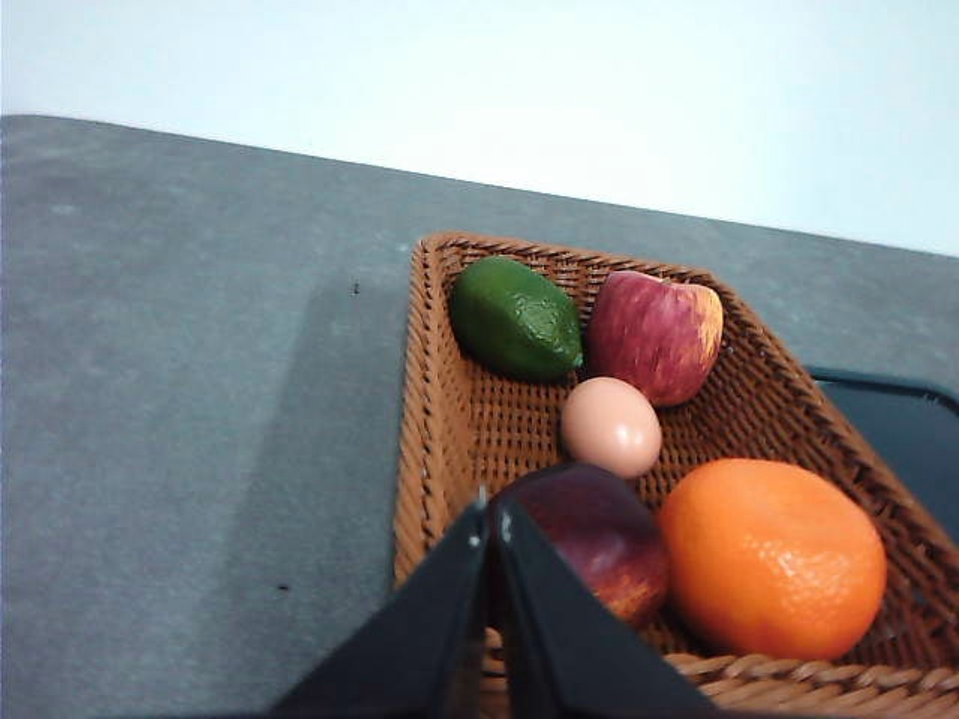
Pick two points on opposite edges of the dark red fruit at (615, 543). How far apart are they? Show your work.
Actual size ≈ 5.4 cm
Opposite edges: (544, 471), (666, 595)
Size in pixels = √((666 - 544)² + (595 - 471)²) = 174 px
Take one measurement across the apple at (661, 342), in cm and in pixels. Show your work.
Actual size ≈ 6.8 cm
Opposite edges: (587, 327), (716, 354)
Size in pixels = √((716 - 587)² + (354 - 327)²) = 132 px
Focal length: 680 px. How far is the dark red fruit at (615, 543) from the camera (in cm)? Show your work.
Distance = focal length × actual size / size in pixels = 680 × 5.4 / 174 = 21.1 cm
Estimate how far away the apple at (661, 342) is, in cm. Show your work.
Distance = focal length × actual size / size in pixels = 680 × 6.8 / 132 = 35.0 cm
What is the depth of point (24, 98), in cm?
64.3
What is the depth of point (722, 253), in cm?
68.3
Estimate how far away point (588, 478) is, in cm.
22.7
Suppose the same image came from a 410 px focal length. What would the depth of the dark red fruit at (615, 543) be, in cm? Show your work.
Distance = focal length × actual size / size in pixels = 410 × 5.4 / 174 = 12.7 cm
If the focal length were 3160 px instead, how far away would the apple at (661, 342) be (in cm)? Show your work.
Distance = focal length × actual size / size in pixels = 3160 × 6.8 / 132 = 162.8 cm
